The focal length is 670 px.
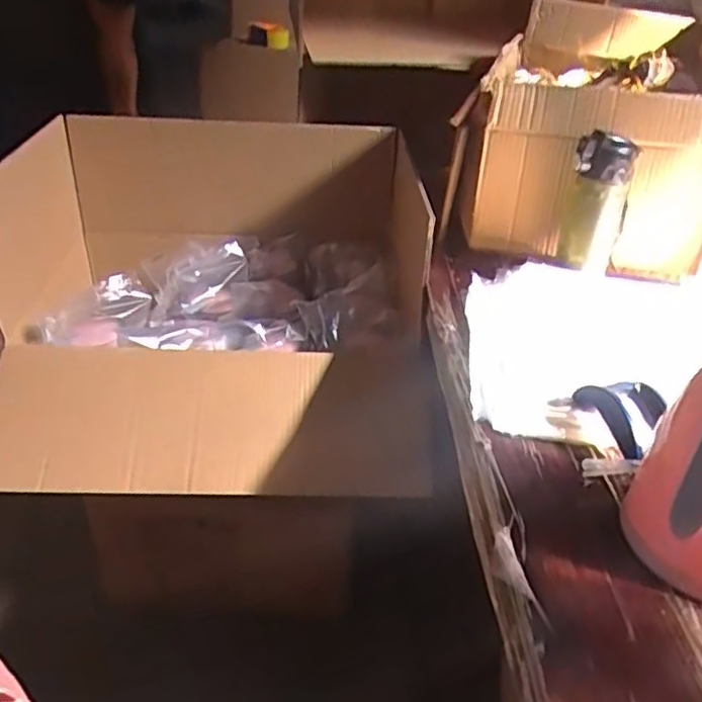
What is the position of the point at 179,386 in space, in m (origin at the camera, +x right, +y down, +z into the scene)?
(-0.249, 0.052, 0.977)

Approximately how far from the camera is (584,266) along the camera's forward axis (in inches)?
38.57

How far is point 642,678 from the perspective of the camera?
18.77 inches

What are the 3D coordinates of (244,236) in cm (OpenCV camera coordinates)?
(-22.6, -24.3, 142.1)

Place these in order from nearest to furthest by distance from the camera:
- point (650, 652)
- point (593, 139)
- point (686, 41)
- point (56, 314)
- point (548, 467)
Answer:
point (650, 652) → point (548, 467) → point (593, 139) → point (56, 314) → point (686, 41)

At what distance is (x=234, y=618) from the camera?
3.962ft

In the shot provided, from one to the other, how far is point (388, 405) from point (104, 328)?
0.483 m

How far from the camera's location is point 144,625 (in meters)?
1.225

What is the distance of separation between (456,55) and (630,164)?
1.168m

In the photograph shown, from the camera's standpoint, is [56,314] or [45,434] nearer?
[45,434]

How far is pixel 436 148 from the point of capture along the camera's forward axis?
1442mm

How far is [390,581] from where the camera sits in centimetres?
113.9

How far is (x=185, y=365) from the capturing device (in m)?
1.006

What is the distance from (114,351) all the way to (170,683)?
0.635 meters

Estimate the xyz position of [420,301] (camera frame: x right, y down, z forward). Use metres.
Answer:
(0.109, -0.077, 1.059)

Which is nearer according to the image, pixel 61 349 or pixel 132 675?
pixel 61 349

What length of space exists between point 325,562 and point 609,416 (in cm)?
64.7

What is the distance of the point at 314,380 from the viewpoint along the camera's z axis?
1.023 meters

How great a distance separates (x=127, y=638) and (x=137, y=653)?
3.2 centimetres

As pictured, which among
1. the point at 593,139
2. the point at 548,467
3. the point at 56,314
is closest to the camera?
the point at 548,467

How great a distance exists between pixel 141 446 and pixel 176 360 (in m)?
0.148

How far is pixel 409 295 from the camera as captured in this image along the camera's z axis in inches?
43.11

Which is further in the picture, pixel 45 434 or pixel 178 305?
pixel 178 305
